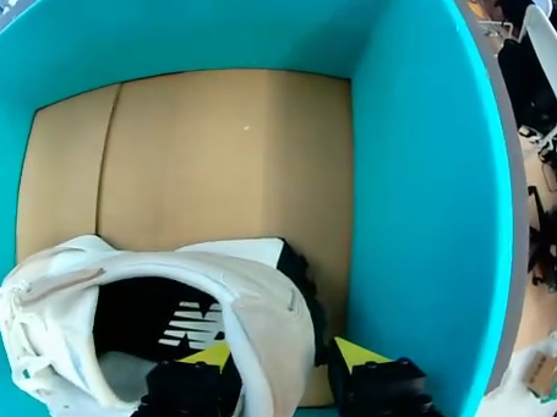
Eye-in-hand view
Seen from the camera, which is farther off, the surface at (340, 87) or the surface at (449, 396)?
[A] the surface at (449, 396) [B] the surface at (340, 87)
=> [B]
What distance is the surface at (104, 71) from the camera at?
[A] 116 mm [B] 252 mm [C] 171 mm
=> [C]
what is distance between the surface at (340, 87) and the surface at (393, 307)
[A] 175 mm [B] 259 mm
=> [A]
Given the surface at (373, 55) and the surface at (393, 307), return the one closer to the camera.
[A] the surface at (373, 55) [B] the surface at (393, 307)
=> [B]
